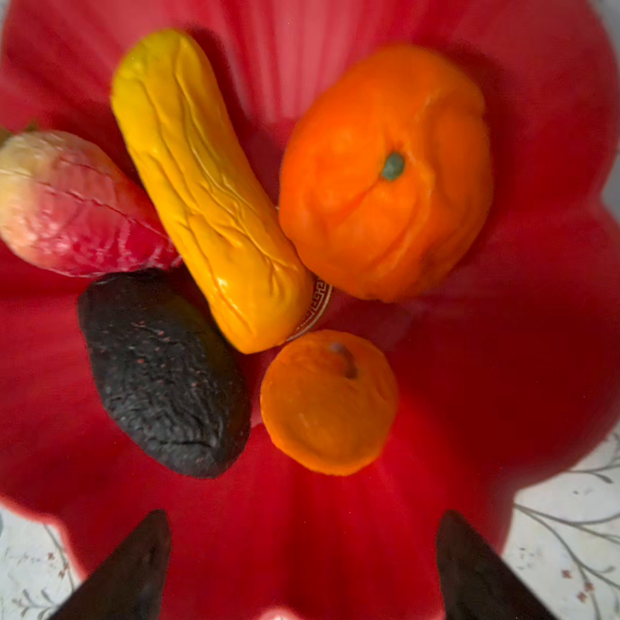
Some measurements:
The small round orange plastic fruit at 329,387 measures 4.9cm across.
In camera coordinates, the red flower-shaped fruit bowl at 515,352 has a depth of 13.2cm.
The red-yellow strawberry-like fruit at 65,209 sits 12.9cm from the camera.
